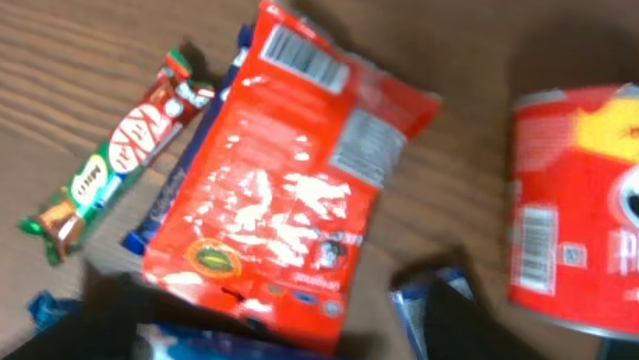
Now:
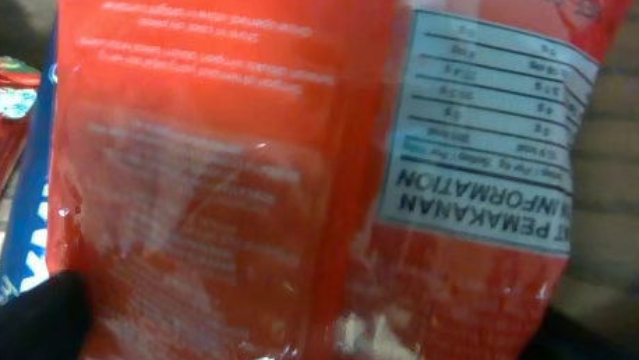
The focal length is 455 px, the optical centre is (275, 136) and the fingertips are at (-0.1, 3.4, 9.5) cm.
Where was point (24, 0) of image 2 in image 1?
[207, 57]
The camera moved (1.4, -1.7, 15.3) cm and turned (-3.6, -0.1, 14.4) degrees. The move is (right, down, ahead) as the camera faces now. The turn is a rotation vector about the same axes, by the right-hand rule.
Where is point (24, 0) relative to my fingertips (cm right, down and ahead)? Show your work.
Same point in image 1: (207, 57)
Lens distortion: small
With the camera's turn undone = (207, 57) rotated by (3.6, 0.1, -14.4) degrees = (186, 47)
Parallax in x = 186 − 24 = 162 px
Pixels from centre = 186 − 275 = -89 px
Depth = (focal length × move right − pixels from centre × move ahead) ÷ parallax = (455 × 1.4 − (-89) × 15.3) ÷ 162 = (637 − (-1361.7)) ÷ 162 = 1998.7 ÷ 162 = 12.3 cm
Right of the camera = (x − centre x) × depth ÷ focal length = (24 − 275) × 12.3 ÷ 455 = -6.8 cm
Down from the camera = (y − centre y) × depth ÷ focal length = (0 − 136) × 12.3 ÷ 455 = -3.7 cm
From the fingertips = (right, down, depth) − fingertips = (-6.8, -3.7, 12.3) − (-0.1, 3.4, 9.5) = (-6.7, -7.1, 2.8) cm
Between the fingers? no
